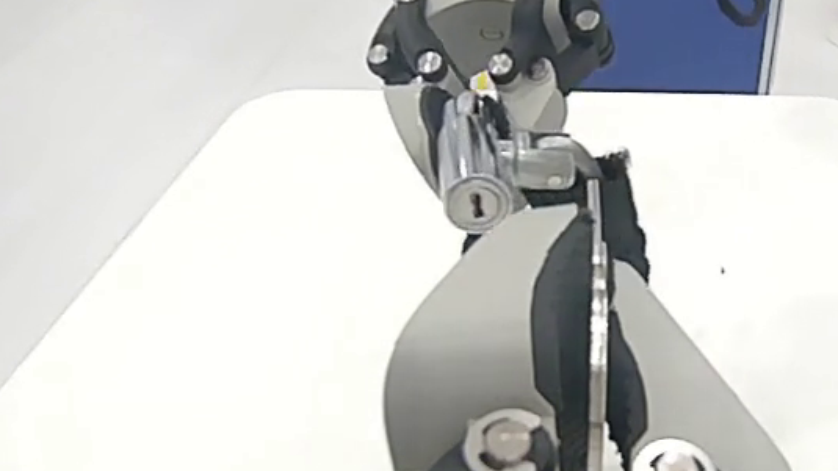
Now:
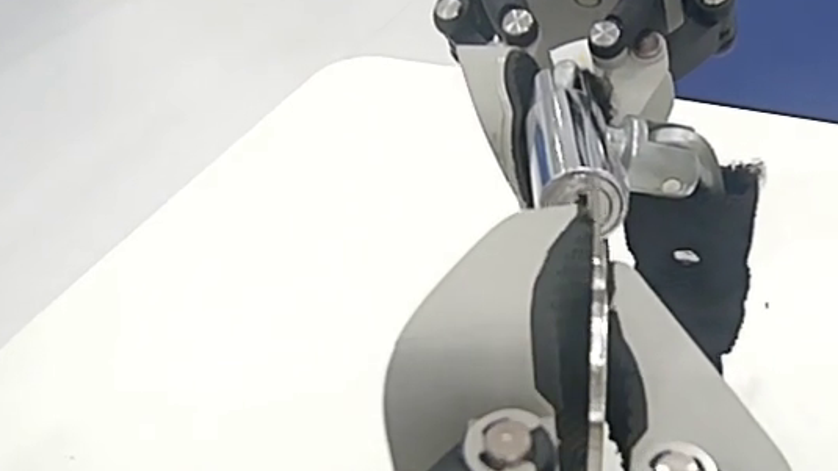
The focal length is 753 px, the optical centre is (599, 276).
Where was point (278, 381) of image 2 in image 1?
[259, 421]
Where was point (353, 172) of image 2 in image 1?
[290, 207]
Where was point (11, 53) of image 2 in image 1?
out of view
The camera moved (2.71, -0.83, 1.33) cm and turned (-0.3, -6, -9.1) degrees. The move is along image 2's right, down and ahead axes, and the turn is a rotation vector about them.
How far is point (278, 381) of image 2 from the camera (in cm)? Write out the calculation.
In image 1: (259, 421)
Lens distortion: small
Without the rotation = (259, 421) rotated by (0.3, 6, 9.1) degrees = (333, 364)
Parallax in x = 333 − 278 = 55 px
Pixels from centre = 333 − 599 = -266 px
Depth = (focal length × move right − pixels from centre × move ahead) / parallax = (753 × 2.71 − (-266) × 1.33) / 55 = (2040.63 − (-353.78)) / 55 = 2394.41 / 55 = 43.5 cm
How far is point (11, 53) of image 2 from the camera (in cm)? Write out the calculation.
In image 1: out of view, so can't triangulate
Estimated depth ≈ 204.0 cm
